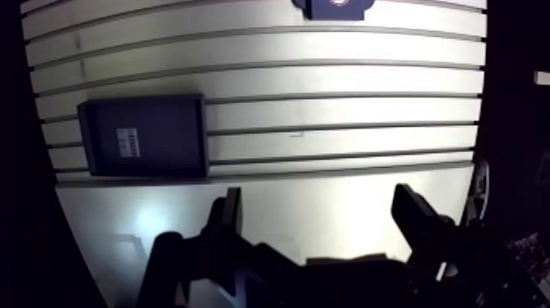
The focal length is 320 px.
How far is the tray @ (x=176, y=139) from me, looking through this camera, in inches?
18.9 in
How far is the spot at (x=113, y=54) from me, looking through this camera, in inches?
16.8 in
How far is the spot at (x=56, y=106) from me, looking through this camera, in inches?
18.1 in
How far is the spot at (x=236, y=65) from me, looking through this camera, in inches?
17.5 in
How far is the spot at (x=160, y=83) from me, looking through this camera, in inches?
17.7 in
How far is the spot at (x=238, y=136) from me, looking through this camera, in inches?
19.0 in
